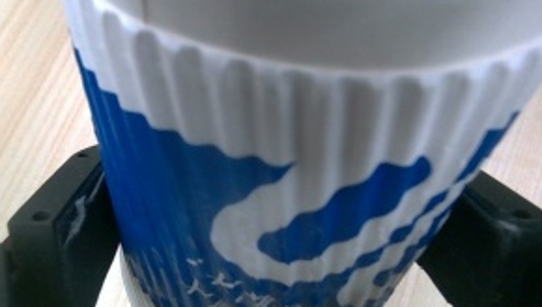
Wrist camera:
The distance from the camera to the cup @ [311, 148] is 0.05 m.
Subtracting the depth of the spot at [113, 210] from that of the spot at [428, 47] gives -0.04 m.
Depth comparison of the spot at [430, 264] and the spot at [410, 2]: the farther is the spot at [430, 264].
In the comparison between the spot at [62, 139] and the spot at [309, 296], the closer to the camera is the spot at [309, 296].
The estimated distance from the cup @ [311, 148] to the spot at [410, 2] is 0.02 m.
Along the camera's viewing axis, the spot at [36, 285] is 0.06 m out.
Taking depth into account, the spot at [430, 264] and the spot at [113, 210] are 0.07 m apart.
